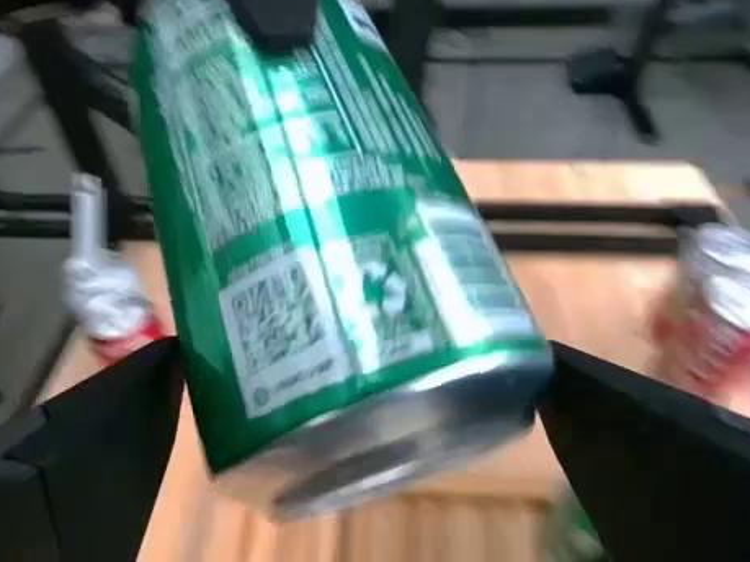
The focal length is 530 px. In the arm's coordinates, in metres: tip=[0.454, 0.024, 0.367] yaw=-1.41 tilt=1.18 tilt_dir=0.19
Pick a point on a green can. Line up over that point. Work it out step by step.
Green can: pixel (370, 366)
Going straight down, the gripper lands at: (371, 356)
Gap right in the picture: about -0.001 m
Gap up in the picture: about -0.021 m
Picture right, in the arm's axes = (cos(yaw), sin(yaw)) = (cos(-1.41), sin(-1.41)) = (0.160, -0.987)
Picture up, in the arm's axes = (-sin(yaw), cos(yaw)) = (0.987, 0.160)
Move = gap right * picture right + gap up * picture up = -0.001 * (0.160, -0.987) + (-0.021) * (0.987, 0.160) = (-0.021, -0.002) m
Target = tip + move = (0.454, 0.024) + (-0.021, -0.002) = (0.433, 0.022) m
Distance to move = sqrt((-0.021)^2 + (-0.002)^2) = 0.021 m
Lined up before moving (within 0.02 m)? 0.021 >= 0.02, so no
